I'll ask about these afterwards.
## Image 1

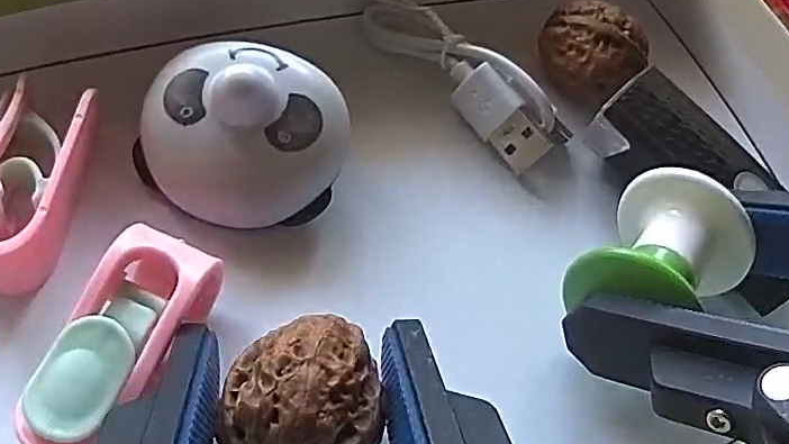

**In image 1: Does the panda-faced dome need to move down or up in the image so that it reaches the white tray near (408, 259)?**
down

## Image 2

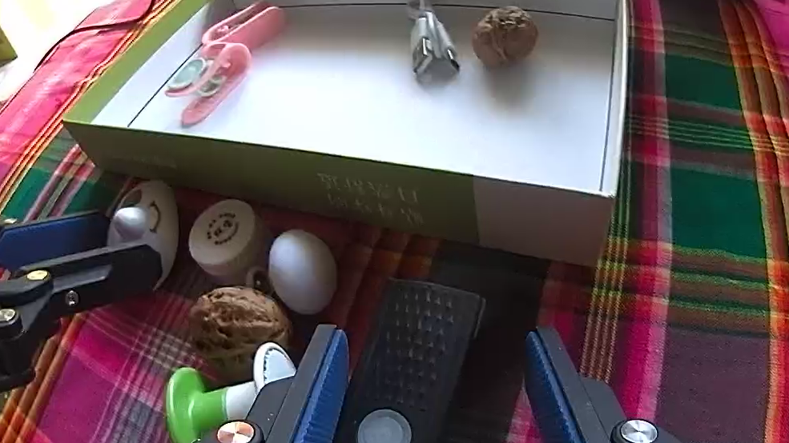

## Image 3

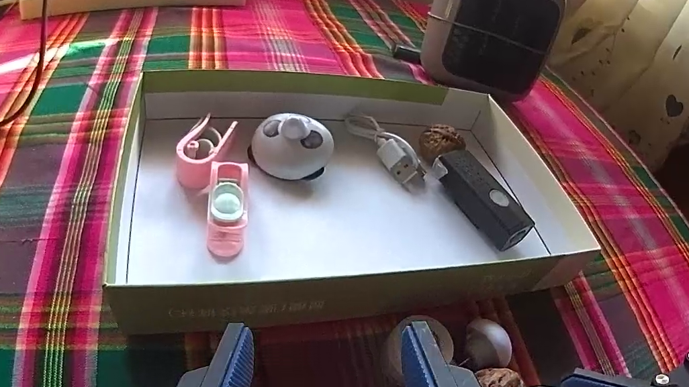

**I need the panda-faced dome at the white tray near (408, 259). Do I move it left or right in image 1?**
right

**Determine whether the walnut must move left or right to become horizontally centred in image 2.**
right

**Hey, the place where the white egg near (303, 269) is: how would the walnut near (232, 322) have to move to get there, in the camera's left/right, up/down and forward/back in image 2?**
right by 0.7 inches / up by 0.5 inches / forward by 0.5 inches

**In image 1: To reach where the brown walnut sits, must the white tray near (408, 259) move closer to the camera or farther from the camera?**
closer

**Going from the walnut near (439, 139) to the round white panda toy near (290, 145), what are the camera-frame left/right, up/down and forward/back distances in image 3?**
left by 3.5 inches / down by 0.5 inches / back by 1.2 inches

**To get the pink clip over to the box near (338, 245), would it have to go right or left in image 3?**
right

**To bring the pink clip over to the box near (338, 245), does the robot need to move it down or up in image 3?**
down

